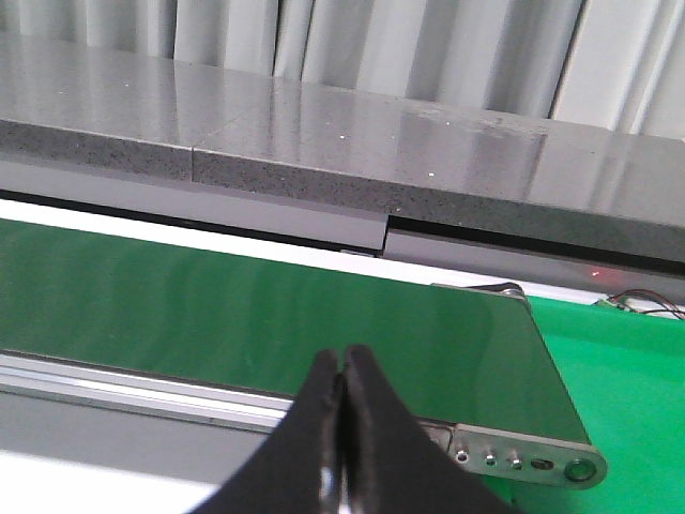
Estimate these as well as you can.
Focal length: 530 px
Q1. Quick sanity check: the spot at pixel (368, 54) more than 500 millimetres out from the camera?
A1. Yep

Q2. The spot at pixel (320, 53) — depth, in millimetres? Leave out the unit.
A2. 1072

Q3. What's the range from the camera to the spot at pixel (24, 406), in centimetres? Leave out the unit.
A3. 33.0

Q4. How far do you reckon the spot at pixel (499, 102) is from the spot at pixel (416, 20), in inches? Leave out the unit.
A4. 9.6

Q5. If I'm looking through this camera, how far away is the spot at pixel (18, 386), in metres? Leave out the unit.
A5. 0.286

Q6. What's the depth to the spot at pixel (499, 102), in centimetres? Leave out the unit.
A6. 110.2

